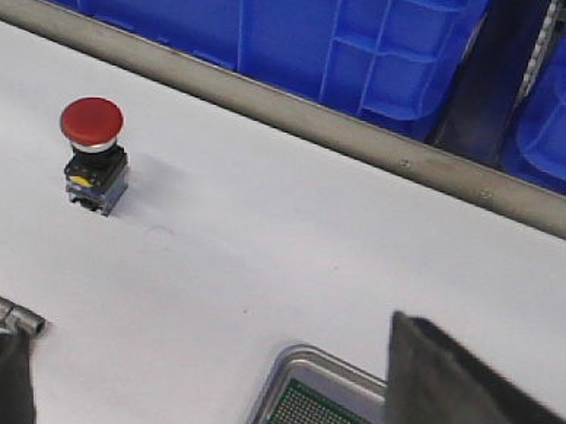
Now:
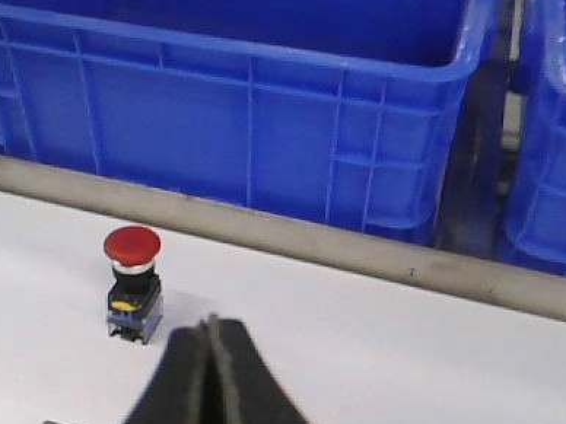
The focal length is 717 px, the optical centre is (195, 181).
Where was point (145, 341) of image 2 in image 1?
[105, 213]
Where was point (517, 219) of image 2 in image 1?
[531, 127]
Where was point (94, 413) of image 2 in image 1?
[38, 290]
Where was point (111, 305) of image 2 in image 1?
[69, 177]
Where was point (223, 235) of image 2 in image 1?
[210, 96]
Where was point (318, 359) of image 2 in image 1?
[280, 254]
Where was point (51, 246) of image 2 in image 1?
[25, 89]
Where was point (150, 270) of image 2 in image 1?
[112, 148]
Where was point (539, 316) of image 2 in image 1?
[529, 230]
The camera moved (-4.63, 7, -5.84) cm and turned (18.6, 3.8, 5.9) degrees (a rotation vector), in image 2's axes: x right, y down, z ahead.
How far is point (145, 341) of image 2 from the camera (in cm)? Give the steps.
Same point in image 1: (105, 213)
Lens distortion: small
Corrected for the turn = (105, 213) rotated by (-18.6, -3.8, -5.9) degrees = (64, 473)
Shift in y = 473 − 341 = 132 px
Pixels from centre = 473 − 181 = 292 px
Depth = (focal length × move down − pixels from centre × move ahead) ÷ shift = (717 × 7 − 292 × (-5.84)) ÷ 132 = (5019 − (-1705.28)) ÷ 132 = 6724.28 ÷ 132 = 50.9 cm
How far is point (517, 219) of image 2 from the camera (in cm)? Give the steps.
Same point in image 1: (531, 127)
Lens distortion: small
Corrected for the turn = (531, 127) rotated by (-18.6, -3.8, -5.9) degrees = (486, 329)
Shift in y = 329 − 219 = 110 px
Pixels from centre = 329 − 181 = 148 px
Depth = (focal length × move down − pixels from centre × move ahead) ÷ shift = (717 × 7 − 148 × (-5.84)) ÷ 110 = (5019 − (-864.32)) ÷ 110 = 5883.32 ÷ 110 = 53.5 cm
